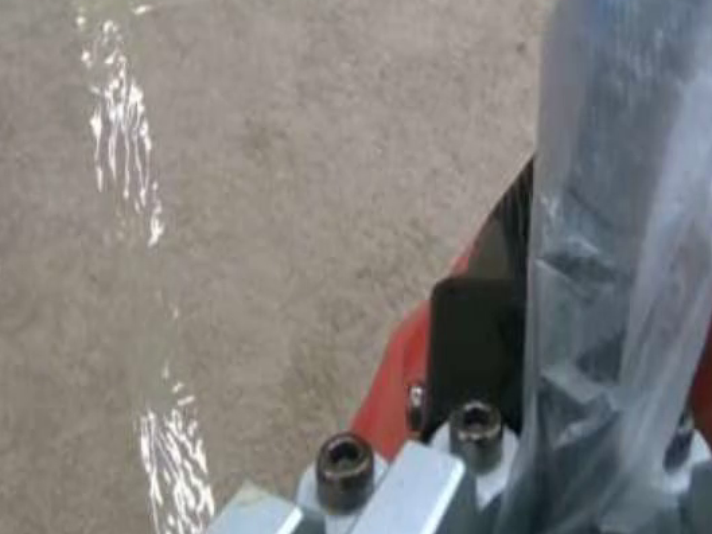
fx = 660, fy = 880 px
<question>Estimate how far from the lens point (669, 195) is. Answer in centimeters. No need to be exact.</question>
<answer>About 8 centimeters.</answer>
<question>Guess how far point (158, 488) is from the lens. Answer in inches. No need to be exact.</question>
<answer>About 18 inches.</answer>
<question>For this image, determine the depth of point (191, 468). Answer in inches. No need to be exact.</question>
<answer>About 19 inches.</answer>
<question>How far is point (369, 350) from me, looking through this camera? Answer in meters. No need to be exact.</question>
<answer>About 0.51 meters.</answer>
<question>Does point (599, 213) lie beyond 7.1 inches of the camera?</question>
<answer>No.</answer>
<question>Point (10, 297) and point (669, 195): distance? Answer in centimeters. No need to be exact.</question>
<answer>About 51 centimeters.</answer>
